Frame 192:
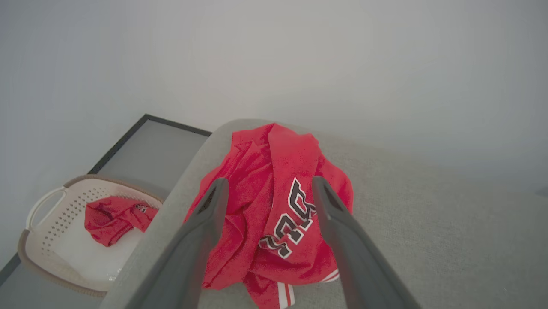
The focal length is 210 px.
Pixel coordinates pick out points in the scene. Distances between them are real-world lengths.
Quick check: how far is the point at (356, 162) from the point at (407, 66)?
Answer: 269 mm
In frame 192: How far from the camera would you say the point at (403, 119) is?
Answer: 530 mm
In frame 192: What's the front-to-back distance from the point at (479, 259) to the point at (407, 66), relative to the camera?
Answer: 189 mm
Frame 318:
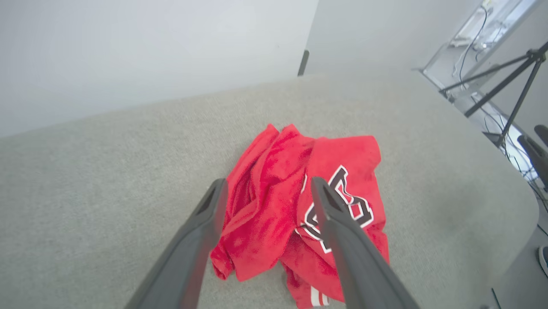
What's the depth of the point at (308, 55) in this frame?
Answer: 791 mm
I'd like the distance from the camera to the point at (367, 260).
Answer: 63 mm
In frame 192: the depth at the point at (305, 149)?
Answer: 232 mm
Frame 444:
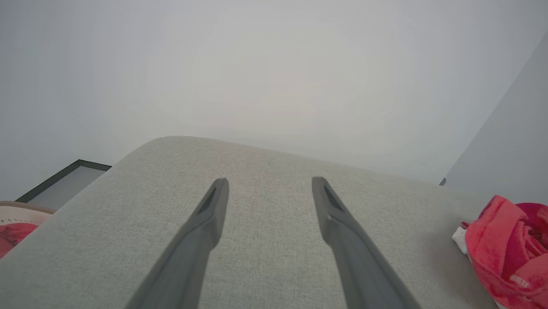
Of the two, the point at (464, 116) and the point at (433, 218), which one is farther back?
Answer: The point at (464, 116)
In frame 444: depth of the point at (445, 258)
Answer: 262 mm
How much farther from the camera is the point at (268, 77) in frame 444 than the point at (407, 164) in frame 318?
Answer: 231 mm
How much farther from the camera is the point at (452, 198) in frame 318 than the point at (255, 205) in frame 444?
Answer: 55 mm
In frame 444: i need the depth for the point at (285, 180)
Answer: 357 mm
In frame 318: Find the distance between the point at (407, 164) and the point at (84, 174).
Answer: 502 mm
